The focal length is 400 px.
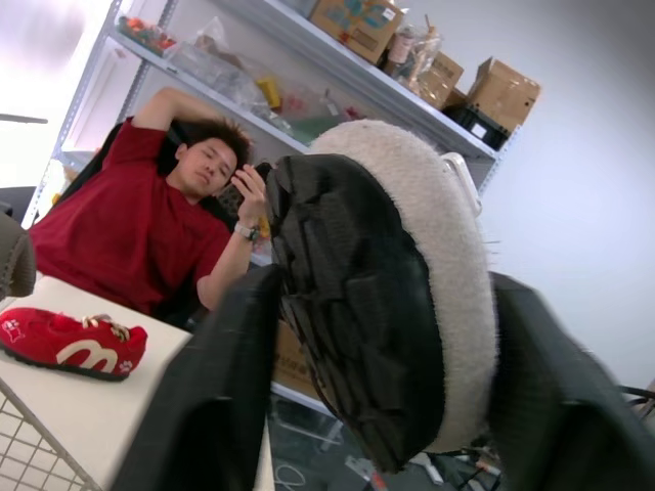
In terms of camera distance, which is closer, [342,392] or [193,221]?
[342,392]

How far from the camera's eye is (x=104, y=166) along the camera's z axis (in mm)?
1007

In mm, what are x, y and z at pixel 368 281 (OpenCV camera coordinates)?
(7, 6, 68)

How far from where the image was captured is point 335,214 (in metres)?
0.074

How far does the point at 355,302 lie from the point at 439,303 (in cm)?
1.5

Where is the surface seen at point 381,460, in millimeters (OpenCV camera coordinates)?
(10, 43, 79)

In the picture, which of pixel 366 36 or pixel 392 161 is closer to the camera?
pixel 392 161

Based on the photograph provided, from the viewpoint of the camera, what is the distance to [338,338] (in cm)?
8.1

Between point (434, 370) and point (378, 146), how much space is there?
0.134 feet

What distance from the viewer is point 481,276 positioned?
2.59 inches

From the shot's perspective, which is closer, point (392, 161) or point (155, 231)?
point (392, 161)

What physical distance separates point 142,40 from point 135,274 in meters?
0.903

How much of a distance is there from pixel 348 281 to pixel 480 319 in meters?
0.023

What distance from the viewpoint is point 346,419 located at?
0.299 ft

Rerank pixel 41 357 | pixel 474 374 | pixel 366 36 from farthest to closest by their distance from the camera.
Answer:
pixel 366 36
pixel 41 357
pixel 474 374

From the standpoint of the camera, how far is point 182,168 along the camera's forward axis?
101.8 cm

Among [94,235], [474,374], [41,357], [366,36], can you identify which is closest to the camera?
[474,374]

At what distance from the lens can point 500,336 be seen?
72mm

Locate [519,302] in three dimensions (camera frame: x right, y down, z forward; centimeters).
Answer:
(3.5, 1.1, 7.5)

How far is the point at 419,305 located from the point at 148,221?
100.0cm

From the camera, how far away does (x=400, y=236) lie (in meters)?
0.068

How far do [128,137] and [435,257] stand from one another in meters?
1.135

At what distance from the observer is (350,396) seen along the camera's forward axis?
8.3 centimetres
